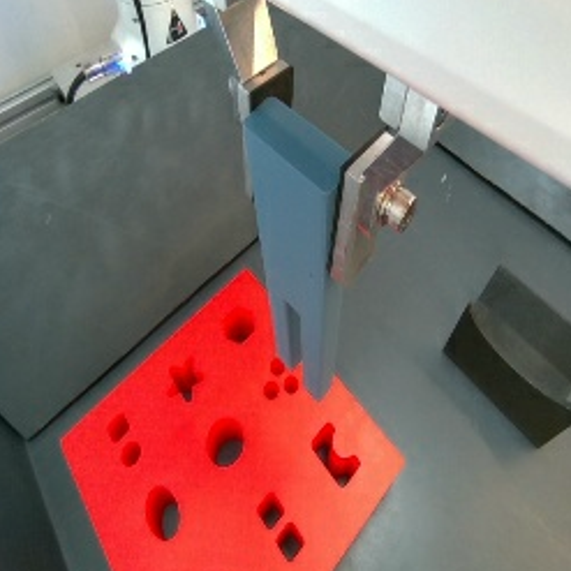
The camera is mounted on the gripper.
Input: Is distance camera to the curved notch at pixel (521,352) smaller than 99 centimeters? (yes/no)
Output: yes
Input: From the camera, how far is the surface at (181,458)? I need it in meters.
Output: 0.327 meters
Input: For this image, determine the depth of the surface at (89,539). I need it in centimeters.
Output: 34.1 centimeters
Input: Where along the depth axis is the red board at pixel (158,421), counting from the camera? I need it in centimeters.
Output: 34.2 centimeters
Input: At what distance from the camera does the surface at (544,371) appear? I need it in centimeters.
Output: 41.0 centimeters
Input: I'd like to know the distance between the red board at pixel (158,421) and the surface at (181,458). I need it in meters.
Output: 0.037 meters
